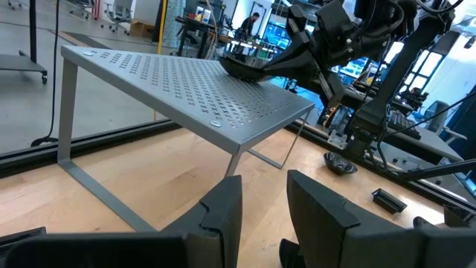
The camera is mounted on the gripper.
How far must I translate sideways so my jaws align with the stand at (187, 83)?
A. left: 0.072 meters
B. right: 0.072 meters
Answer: A
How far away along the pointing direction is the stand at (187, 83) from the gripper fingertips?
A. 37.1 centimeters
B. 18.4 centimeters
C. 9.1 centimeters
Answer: B
